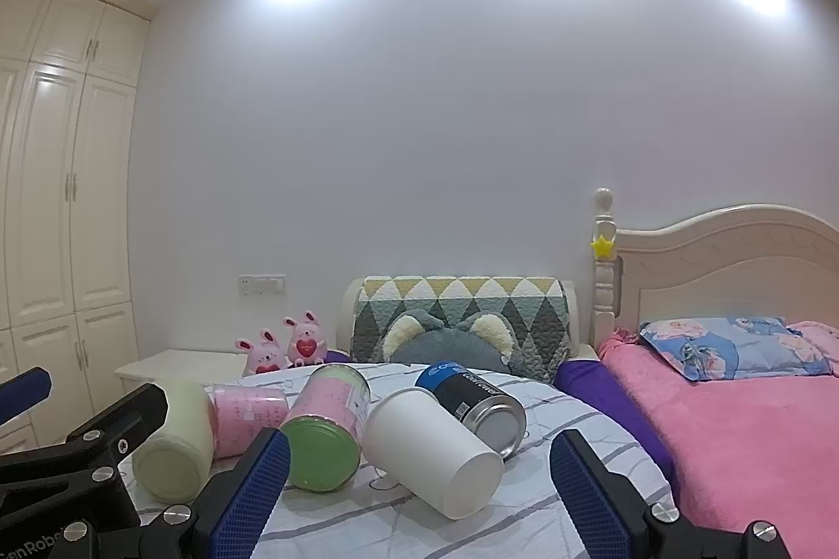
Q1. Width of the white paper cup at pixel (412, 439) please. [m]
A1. 0.056

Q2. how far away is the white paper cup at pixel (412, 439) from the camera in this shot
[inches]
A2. 10.0

